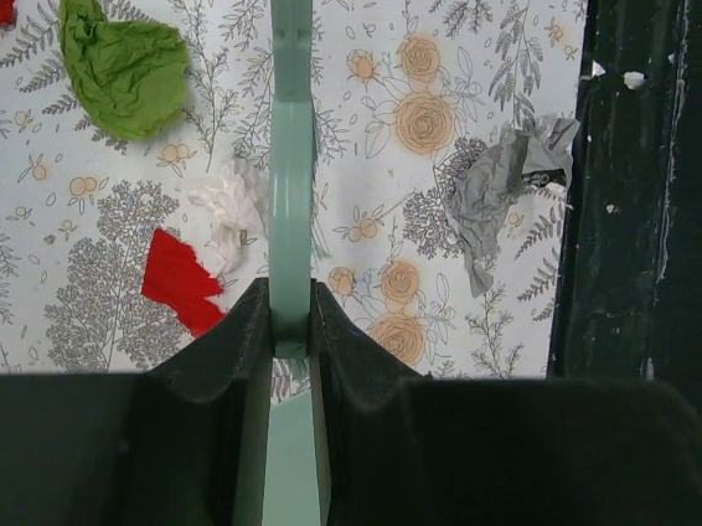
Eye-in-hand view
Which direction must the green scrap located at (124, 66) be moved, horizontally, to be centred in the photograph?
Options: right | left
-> right
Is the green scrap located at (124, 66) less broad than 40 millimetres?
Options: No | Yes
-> No
